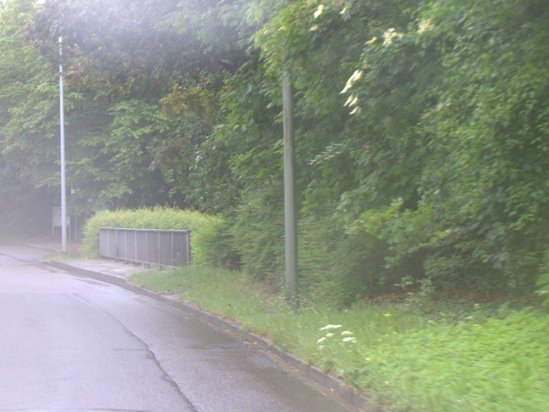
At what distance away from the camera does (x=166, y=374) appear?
16993mm

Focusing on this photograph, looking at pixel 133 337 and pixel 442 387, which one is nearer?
pixel 442 387

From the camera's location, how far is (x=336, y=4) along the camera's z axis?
19.1m

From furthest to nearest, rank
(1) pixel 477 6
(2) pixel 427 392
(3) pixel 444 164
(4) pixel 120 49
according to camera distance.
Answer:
(4) pixel 120 49, (3) pixel 444 164, (1) pixel 477 6, (2) pixel 427 392

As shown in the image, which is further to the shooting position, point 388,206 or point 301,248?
point 301,248

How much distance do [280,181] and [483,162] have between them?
1168 cm

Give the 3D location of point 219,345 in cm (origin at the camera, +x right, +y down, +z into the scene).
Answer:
(-66, 166, 2095)

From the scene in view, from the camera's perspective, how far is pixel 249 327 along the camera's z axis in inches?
930

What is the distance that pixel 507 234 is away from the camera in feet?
57.5

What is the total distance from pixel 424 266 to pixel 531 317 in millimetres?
6812

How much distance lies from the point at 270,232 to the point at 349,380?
15.2 meters

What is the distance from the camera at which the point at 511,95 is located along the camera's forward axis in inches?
659

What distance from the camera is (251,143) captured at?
34594 millimetres

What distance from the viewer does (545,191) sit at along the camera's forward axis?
1691 cm

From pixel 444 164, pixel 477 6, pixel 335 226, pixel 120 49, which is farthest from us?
pixel 120 49

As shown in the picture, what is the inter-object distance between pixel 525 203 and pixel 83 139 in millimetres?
48318

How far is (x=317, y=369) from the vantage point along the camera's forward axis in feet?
57.0

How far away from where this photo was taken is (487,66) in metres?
17.1

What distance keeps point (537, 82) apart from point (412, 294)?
7.27 meters

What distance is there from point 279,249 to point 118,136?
34.7 m

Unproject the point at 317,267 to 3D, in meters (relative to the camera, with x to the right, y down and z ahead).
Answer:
(0.65, 0.92, 26.47)

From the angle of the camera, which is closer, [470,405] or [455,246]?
[470,405]

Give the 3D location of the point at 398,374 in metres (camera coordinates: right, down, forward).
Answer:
(0.99, 1.35, 14.11)
